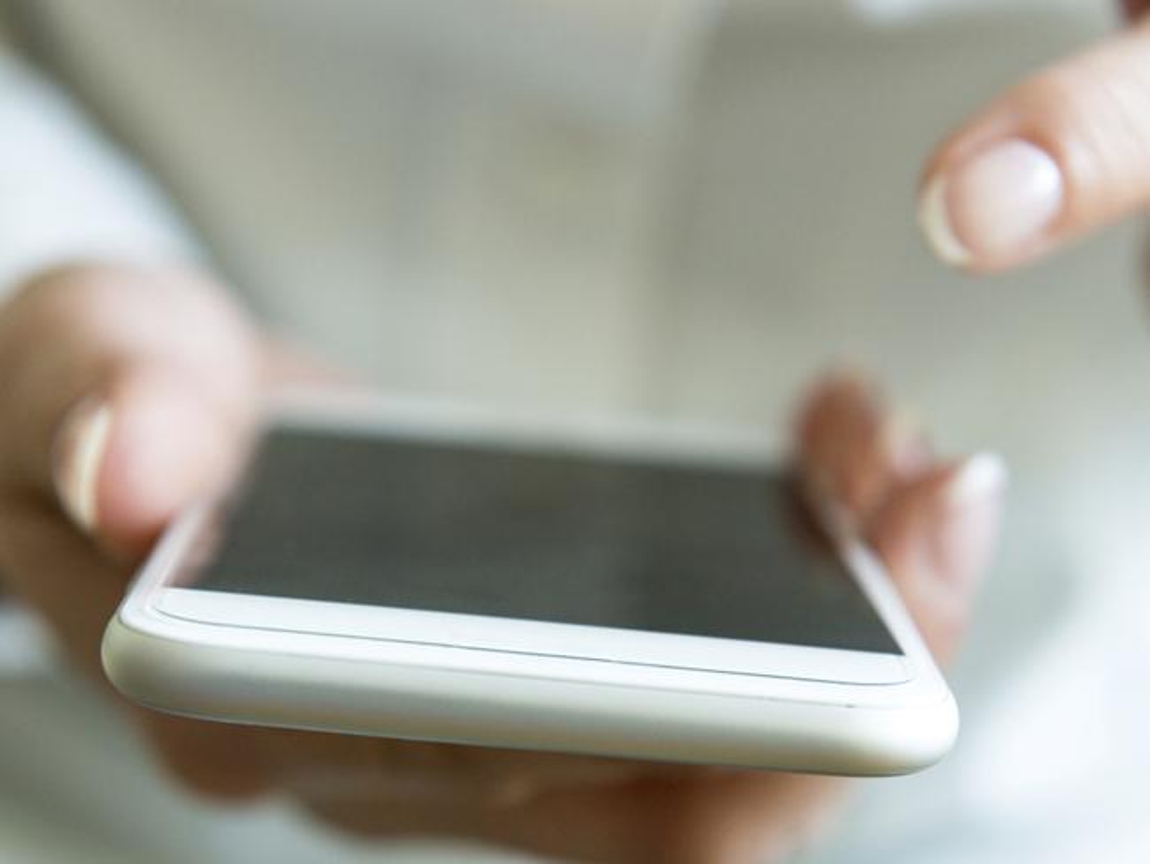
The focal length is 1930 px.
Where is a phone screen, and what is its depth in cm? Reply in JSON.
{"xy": [536, 540], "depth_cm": 19.5}
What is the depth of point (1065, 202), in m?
0.184
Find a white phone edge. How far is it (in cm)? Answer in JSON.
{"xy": [521, 684], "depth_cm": 15.0}
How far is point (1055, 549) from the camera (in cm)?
27.0
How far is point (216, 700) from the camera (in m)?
0.151
